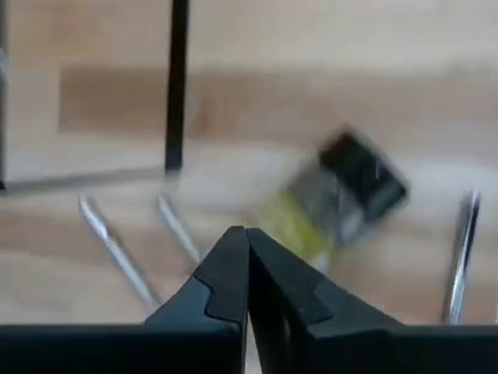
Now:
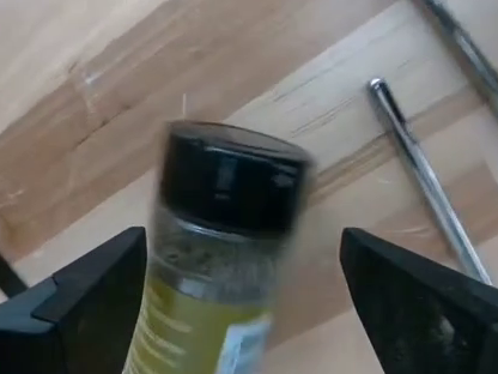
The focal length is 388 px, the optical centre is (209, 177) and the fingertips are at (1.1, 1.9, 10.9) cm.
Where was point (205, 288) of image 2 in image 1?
[316, 210]
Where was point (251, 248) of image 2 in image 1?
[352, 205]
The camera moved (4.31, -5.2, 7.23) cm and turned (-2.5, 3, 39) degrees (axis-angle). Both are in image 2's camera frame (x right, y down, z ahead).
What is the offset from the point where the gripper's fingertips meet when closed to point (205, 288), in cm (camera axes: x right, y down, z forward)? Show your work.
Same point in image 1: (316, 210)
Lens distortion: small
Corrected for the turn = (316, 210) rotated by (2.5, -3, -39) degrees = (287, 127)
Disparity in y = 127 − 288 = -161 px
Pixels from centre = 127 − 177 = -50 px
Depth = (focal length × move down − pixels from centre × move ahead) ÷ disparity = (388 × (-5.2) − (-50) × 7.23) ÷ (-161) = (-2017.6 − (-361.5)) ÷ (-161) = -1656.1 ÷ (-161) = 10.3 cm
Right of the camera = (x − centre x) × depth ÷ focal length = (205 − 209) × 10.3 ÷ 388 = -0.1 cm
Down from the camera = (y − centre y) × depth ÷ focal length = (288 − 177) × 10.3 ÷ 388 = 2.9 cm
Offset = (right, down, depth) − fingertips = (-0.1, 2.9, 10.3) − (1.1, 1.9, 10.9) = (-1.2, 1.0, -0.6) cm
If I closed now, would that point be between the fingertips? yes
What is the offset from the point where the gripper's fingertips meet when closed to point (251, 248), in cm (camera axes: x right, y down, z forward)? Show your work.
Same point in image 1: (352, 205)
Lens distortion: small
Corrected for the turn = (352, 205) rotated by (2.5, -3, -39) degrees = (312, 101)
Disparity in y = 101 − 248 = -147 px
Pixels from centre = 101 − 177 = -76 px
Depth = (focal length × move down − pixels from centre × move ahead) ÷ disparity = (388 × (-5.2) − (-76) × 7.23) ÷ (-147) = (-2017.6 − (-549.48)) ÷ (-147) = -1468.12 ÷ (-147) = 10.0 cm
Right of the camera = (x − centre x) × depth ÷ focal length = (251 − 209) × 10.0 ÷ 388 = 1.1 cm
Down from the camera = (y − centre y) × depth ÷ focal length = (248 − 177) × 10.0 ÷ 388 = 1.8 cm
Offset = (right, down, depth) − fingertips = (1.1, 1.8, 10.0) − (1.1, 1.9, 10.9) = (0.0, -0.1, -0.9) cm
If I closed now, would that point be between the fingertips? yes
